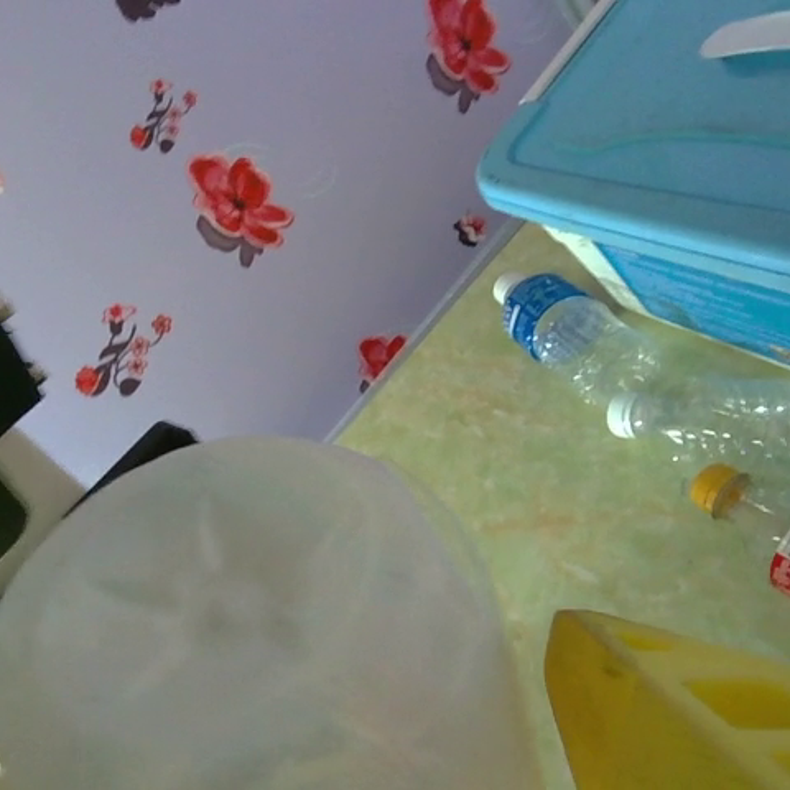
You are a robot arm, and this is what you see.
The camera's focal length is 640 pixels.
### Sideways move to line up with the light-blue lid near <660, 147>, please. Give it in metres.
0.192 to the right

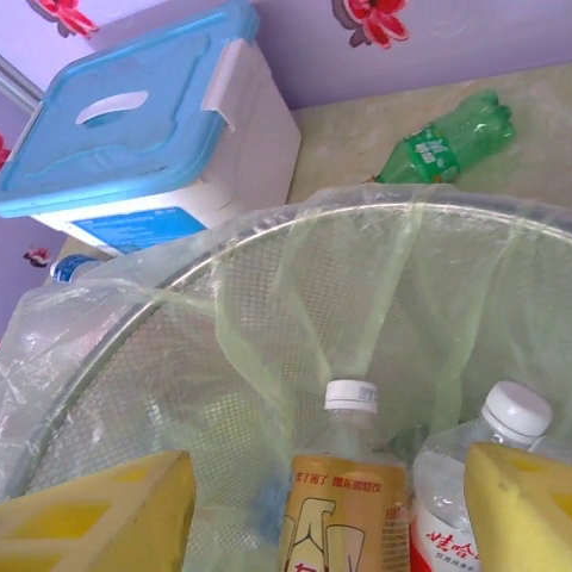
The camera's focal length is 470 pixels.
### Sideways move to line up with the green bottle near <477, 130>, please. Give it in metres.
0.151 to the right

